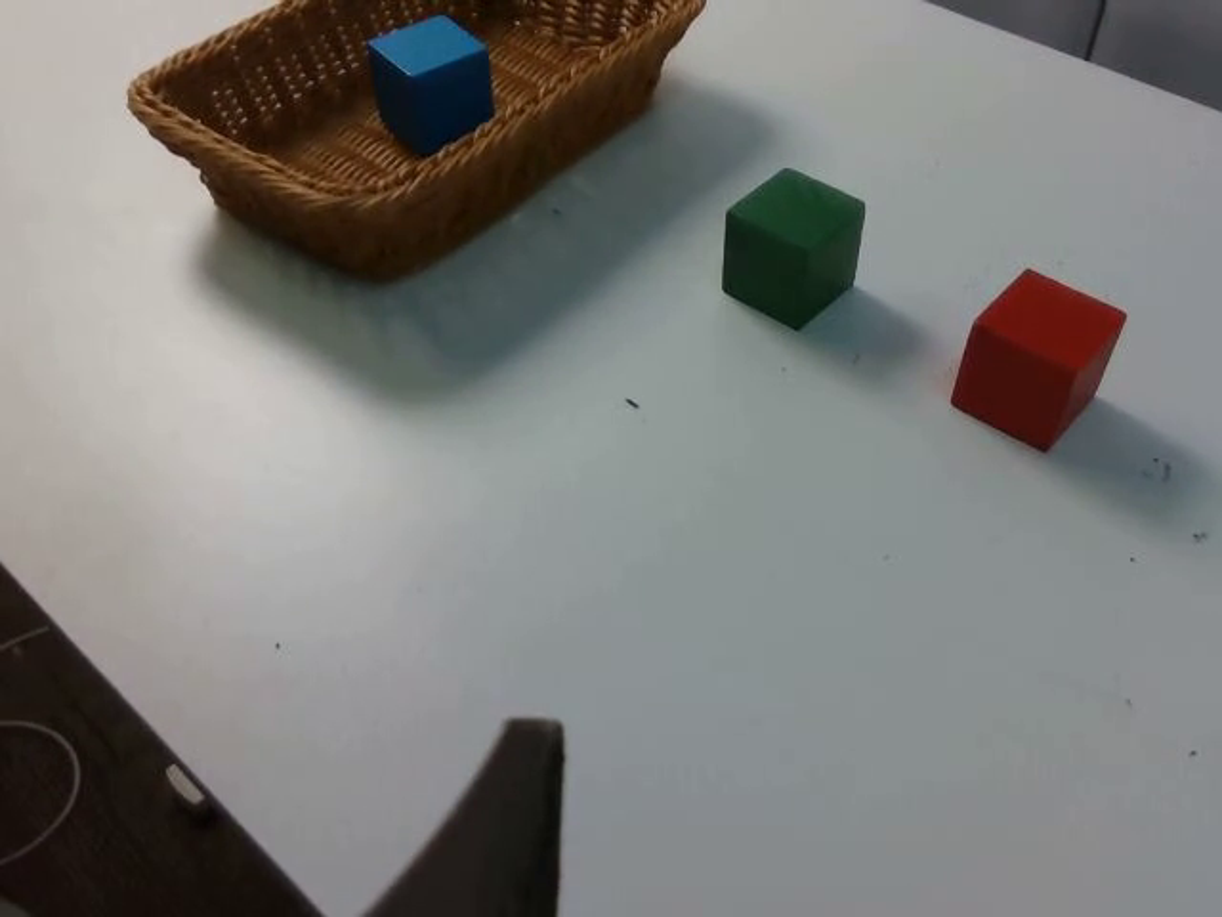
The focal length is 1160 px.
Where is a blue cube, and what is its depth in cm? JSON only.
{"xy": [430, 67], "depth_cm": 63.8}
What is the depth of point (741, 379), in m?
0.57
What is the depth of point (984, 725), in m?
0.44
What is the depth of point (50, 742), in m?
1.38
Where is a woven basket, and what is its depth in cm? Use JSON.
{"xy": [270, 106], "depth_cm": 68.6}
